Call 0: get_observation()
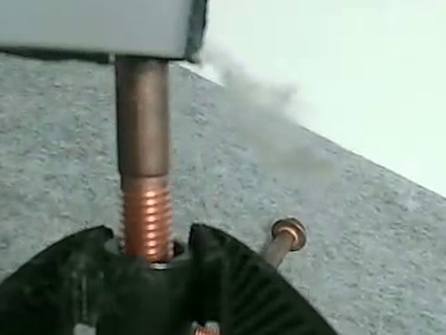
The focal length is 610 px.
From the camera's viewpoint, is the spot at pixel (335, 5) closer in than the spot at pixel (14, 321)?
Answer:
no
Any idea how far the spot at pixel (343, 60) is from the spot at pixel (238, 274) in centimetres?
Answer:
38.6
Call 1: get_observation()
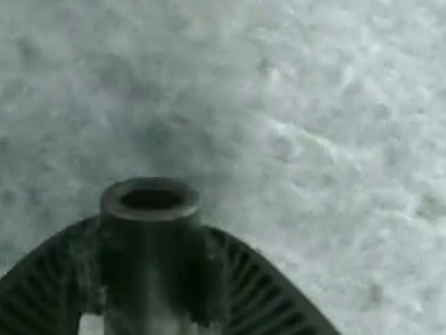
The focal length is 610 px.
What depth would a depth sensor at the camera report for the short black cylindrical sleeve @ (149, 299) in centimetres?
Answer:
11.4
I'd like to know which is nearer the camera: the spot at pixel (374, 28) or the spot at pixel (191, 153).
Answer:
spot at pixel (191, 153)
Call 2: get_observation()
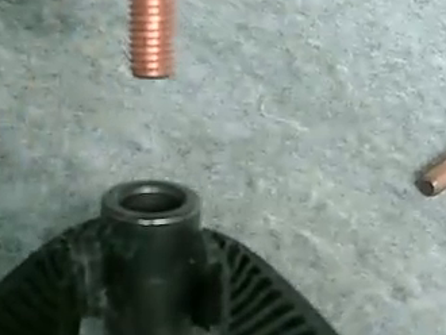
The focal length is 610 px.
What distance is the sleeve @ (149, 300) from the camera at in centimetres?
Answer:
11.4
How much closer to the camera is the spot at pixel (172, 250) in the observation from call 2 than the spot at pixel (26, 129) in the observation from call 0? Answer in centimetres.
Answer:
29.4
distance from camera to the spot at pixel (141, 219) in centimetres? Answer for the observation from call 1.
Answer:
11.1
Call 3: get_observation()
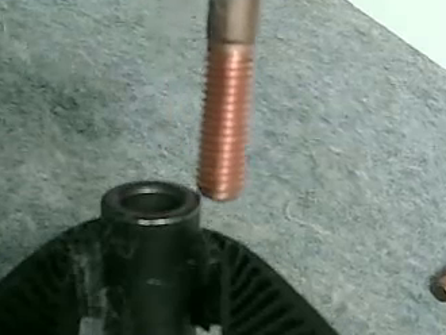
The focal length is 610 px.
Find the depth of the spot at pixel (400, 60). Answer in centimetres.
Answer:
43.3
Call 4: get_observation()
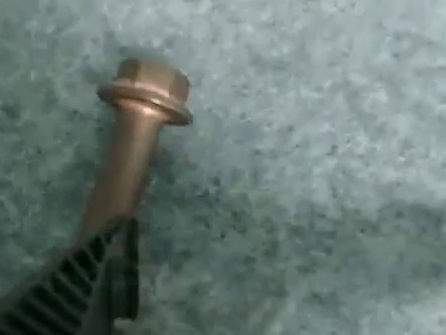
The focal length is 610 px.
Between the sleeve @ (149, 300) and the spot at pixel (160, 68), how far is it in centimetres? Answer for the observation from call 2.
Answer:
4.5
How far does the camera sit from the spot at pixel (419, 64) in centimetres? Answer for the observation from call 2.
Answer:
34.0
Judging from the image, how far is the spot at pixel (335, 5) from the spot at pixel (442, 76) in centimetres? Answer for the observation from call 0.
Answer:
9.3
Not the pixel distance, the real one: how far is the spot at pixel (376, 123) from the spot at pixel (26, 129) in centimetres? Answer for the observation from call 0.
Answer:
26.3
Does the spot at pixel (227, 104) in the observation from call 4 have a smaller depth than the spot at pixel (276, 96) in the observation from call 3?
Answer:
yes
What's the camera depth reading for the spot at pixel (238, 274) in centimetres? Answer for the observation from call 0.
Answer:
11.1
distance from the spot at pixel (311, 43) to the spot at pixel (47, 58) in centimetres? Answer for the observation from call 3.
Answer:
18.8
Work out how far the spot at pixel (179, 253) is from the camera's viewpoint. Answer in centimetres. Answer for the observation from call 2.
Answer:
11.4
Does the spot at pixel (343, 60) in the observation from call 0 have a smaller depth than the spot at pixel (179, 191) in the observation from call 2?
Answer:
no
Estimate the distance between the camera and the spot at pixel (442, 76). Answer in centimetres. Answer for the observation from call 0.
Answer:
44.7
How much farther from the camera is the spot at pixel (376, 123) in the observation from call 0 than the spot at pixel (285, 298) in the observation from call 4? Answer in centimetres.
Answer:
35.3
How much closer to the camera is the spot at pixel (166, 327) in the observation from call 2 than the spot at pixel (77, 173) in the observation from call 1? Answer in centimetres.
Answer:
3.4
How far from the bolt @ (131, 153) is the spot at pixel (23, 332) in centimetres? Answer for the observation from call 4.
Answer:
4.2
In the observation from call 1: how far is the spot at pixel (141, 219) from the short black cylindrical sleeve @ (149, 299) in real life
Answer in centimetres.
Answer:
1.5
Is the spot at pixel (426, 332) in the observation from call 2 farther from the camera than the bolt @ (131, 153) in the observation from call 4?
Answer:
yes
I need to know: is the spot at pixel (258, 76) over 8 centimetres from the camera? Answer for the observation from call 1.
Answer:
yes
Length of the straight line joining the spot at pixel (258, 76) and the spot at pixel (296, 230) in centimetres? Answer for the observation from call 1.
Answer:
4.4
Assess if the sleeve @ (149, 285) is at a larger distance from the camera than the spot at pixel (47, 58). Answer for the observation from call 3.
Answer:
no
